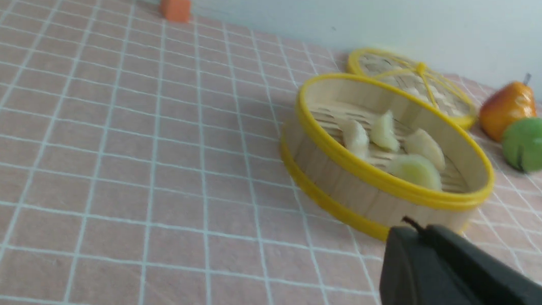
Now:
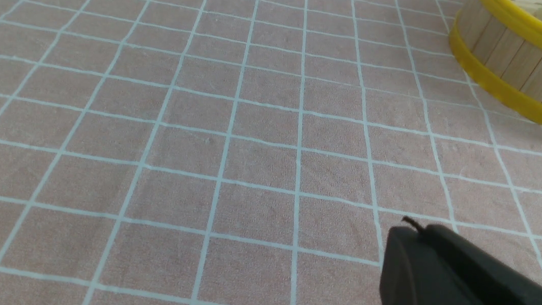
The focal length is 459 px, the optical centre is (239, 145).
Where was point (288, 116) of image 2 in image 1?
[136, 230]
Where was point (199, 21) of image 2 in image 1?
[51, 130]
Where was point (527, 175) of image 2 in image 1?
[333, 272]
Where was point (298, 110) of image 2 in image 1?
[145, 222]
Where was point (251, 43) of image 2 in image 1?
[104, 152]
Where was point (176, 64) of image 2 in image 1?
[25, 180]
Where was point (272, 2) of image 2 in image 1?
[126, 109]
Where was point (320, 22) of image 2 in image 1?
[171, 129]
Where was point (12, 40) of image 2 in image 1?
out of view
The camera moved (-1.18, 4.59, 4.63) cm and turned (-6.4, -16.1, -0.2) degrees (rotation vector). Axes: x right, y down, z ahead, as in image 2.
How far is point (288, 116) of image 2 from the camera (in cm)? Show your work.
In image 1: (136, 230)
Lens distortion: small
Without the rotation = (136, 230) rotated by (6.4, 16.1, 0.2) degrees = (267, 176)
Shift in y = 176 - 116 = 60 px
Pixels from centre = 176 - 145 = 31 px
Depth = (focal length × move down - pixels from centre × move ahead) / shift = (459 × 4.59 - 31 × 4.63) / 60 = (2106.81 - 143.53) / 60 = 1963.28 / 60 = 32.7 cm
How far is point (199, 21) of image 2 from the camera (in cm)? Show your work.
In image 1: (51, 130)
Lens distortion: small
Without the rotation = (51, 130) rotated by (6.4, 16.1, 0.2) degrees = (189, 80)
Shift in y = 80 - 21 = 59 px
Pixels from centre = 80 - 145 = -65 px
Depth = (focal length × move down - pixels from centre × move ahead) / shift = (459 × 4.59 - (-65) × 4.63) / 59 = (2106.81 - (-300.95)) / 59 = 2407.76 / 59 = 40.8 cm
